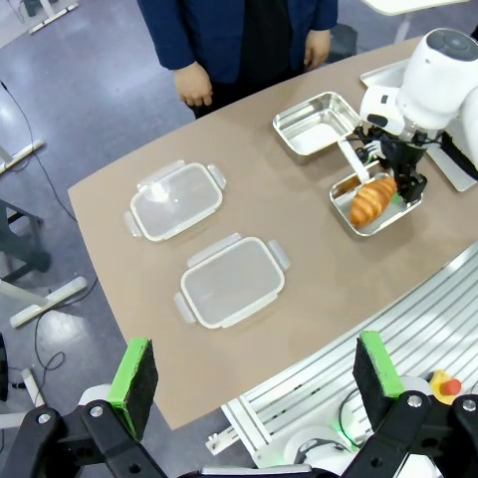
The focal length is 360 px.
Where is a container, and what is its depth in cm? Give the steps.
Location: (234, 278)
Edge pixels: (179, 310), (282, 251)
Span in the image = √((282 − 179)² + (310 − 251)²) = 119 px
Real span ≈ 23.6 cm
Distance = focal length × real span / span in the image = 360 × 23.6 / 119 = 71.4 cm
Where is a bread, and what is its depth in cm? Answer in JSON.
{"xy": [371, 199], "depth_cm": 62.5}
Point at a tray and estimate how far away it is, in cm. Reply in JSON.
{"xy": [343, 191], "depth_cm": 74.3}
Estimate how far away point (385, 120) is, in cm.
48.2
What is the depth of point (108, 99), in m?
1.999
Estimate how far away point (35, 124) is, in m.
1.968
